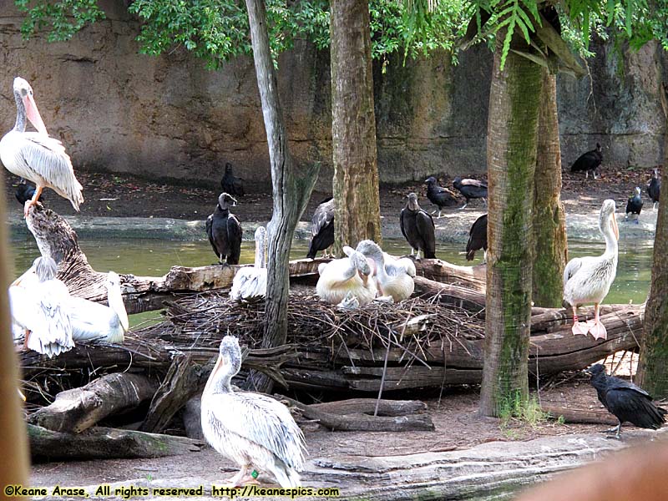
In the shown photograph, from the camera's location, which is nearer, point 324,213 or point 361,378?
point 361,378

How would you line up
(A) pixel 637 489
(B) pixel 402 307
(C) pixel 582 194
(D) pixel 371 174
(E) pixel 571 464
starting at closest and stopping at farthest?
1. (A) pixel 637 489
2. (E) pixel 571 464
3. (B) pixel 402 307
4. (D) pixel 371 174
5. (C) pixel 582 194

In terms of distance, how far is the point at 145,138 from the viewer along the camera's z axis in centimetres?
3391

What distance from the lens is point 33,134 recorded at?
44.3 ft

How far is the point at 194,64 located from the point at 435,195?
7.53 m

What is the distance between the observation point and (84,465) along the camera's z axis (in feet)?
28.6

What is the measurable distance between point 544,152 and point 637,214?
46.0ft

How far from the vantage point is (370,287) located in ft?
43.3

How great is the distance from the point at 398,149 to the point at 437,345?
75.5 ft

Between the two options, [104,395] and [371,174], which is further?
[371,174]

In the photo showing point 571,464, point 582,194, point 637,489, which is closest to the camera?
point 637,489

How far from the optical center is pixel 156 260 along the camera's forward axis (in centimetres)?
2408

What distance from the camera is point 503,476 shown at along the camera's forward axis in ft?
27.1

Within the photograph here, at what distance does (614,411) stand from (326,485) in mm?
2535

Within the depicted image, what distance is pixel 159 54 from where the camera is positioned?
31250mm

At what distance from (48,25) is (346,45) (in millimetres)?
19231

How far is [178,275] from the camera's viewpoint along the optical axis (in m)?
13.1

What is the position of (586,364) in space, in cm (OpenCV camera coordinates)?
(200, 90, 1276)

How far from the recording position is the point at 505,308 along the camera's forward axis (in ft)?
33.6

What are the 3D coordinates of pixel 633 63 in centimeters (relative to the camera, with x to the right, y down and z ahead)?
(668, -417, 3600)

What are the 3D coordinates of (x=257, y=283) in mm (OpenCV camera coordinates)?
(-567, 245, 11961)

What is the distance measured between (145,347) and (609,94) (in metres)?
27.5
